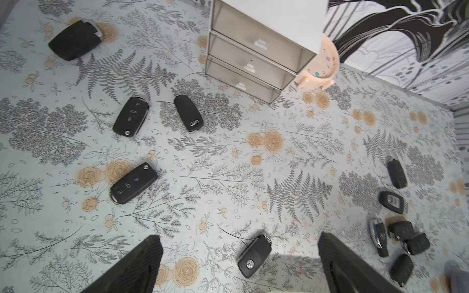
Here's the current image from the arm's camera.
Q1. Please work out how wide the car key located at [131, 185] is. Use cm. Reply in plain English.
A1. 3.4 cm or so.

